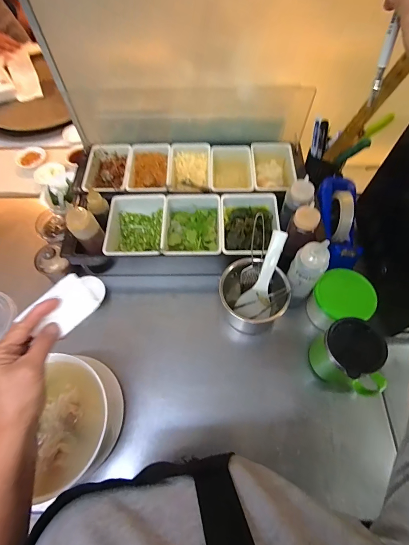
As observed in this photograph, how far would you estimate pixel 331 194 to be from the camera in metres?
0.577

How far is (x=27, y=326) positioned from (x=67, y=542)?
0.199 metres

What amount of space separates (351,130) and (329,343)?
39.1 cm

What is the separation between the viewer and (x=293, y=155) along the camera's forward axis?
652 millimetres

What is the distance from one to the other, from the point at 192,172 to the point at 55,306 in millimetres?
446

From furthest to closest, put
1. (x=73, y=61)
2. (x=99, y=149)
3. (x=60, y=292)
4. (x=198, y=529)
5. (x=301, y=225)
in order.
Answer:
(x=99, y=149) → (x=73, y=61) → (x=301, y=225) → (x=60, y=292) → (x=198, y=529)

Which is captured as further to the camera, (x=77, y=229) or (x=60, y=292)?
(x=77, y=229)

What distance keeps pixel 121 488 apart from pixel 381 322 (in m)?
0.456

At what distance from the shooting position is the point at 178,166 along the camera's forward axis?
0.670 m

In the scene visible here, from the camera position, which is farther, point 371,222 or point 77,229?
point 371,222

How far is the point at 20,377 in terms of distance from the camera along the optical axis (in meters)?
0.299

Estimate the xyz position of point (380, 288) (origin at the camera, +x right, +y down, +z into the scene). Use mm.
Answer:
(317, 28, 526)

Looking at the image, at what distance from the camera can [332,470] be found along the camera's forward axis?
1.478 feet

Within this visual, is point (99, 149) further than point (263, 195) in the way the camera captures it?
Yes

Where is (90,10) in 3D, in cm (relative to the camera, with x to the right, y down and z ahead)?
(-21.2, -48.5, 54.2)

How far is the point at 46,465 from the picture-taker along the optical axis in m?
0.394

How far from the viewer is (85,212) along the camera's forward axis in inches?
19.62

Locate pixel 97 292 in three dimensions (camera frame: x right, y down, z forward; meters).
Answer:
(-0.203, 0.038, 0.555)

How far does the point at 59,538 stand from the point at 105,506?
1.47 inches

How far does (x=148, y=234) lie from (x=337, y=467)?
528 millimetres

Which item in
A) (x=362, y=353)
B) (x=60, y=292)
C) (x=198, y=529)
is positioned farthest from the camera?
(x=362, y=353)

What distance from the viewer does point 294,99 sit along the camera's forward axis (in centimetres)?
62.4

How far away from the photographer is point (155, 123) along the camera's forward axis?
26.31 inches
